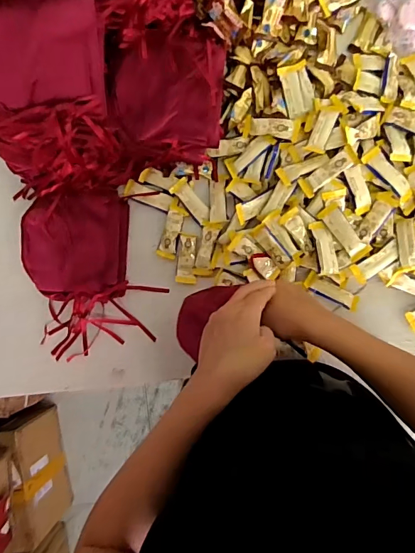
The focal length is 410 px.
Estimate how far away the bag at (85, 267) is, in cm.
62.3
